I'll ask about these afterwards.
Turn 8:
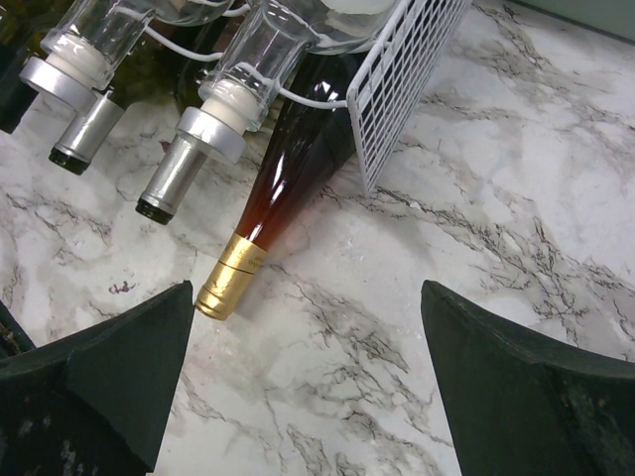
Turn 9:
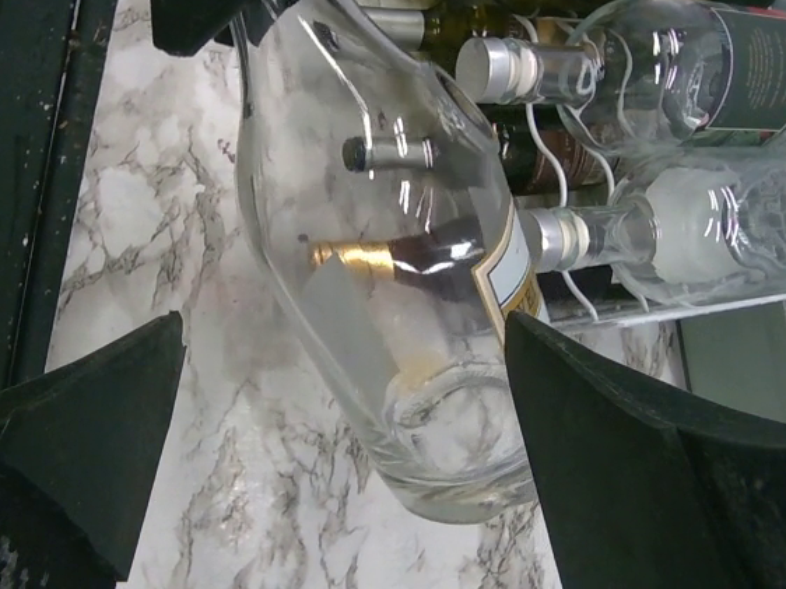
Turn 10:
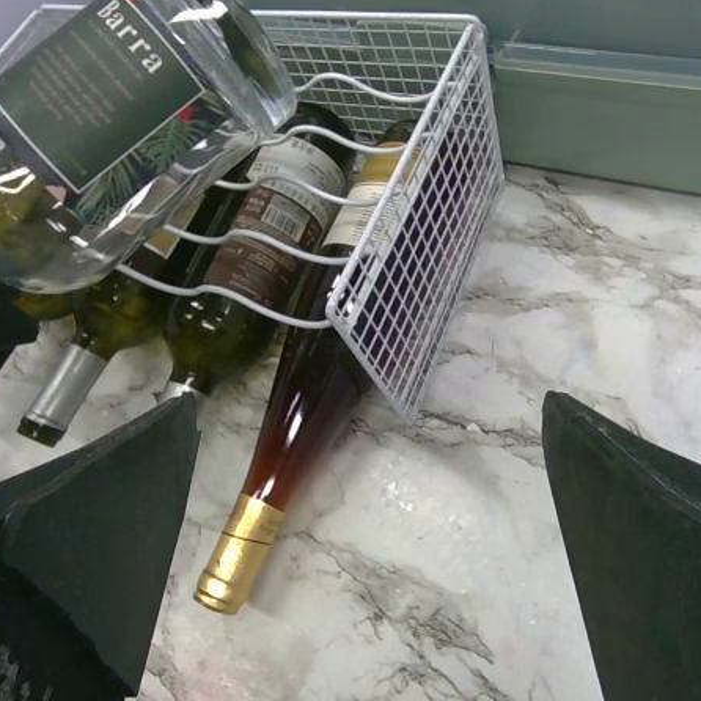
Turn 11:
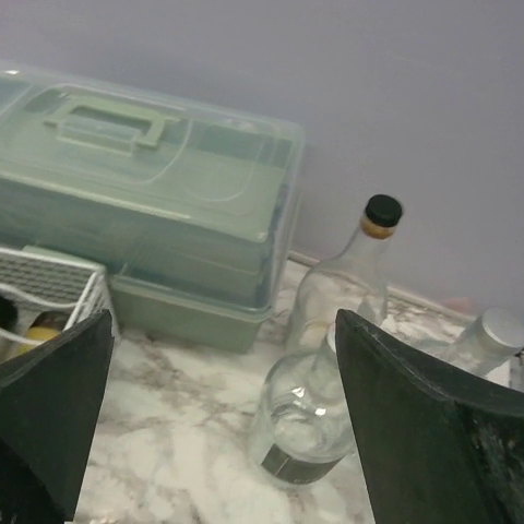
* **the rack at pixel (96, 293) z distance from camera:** 40.9 centimeters.
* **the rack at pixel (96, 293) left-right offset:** Left: 13.0 centimeters.
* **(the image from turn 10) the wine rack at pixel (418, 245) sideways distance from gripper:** Right: 2.2 centimeters.
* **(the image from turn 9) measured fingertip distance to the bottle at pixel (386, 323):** 2.6 centimeters.
